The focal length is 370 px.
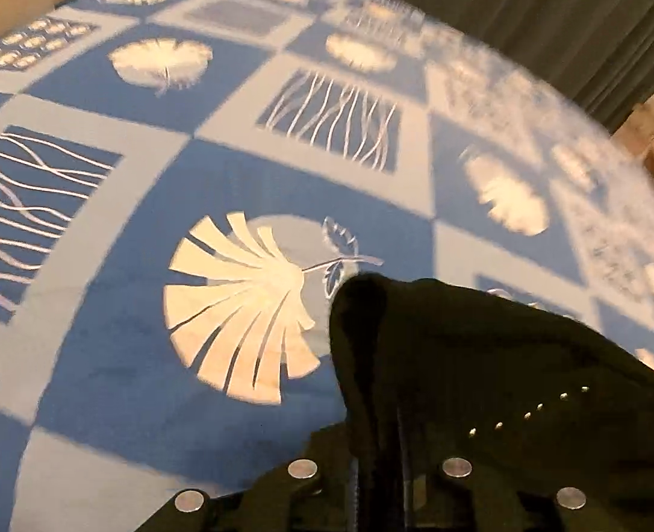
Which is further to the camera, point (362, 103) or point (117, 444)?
point (362, 103)

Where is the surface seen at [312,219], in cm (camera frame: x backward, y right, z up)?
(-26.9, -1.1, 3.4)

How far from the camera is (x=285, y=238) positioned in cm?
25.0

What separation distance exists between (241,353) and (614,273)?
50.8 cm

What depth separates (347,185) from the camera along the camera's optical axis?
306mm

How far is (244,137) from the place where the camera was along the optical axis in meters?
0.303

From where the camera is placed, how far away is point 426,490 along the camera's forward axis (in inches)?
2.48

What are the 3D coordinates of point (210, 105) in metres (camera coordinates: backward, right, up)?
(-0.318, -0.115, 0.155)

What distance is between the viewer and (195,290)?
0.674ft

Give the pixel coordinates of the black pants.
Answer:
(498, 371)

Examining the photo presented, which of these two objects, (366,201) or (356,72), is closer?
(366,201)

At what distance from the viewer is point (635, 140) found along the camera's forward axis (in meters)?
2.008

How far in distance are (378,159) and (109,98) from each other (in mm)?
274

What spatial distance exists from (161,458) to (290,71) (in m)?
0.422

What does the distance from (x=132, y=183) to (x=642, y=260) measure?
776 mm

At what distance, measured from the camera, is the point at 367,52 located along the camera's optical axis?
553 millimetres

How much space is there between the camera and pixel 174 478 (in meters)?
0.141
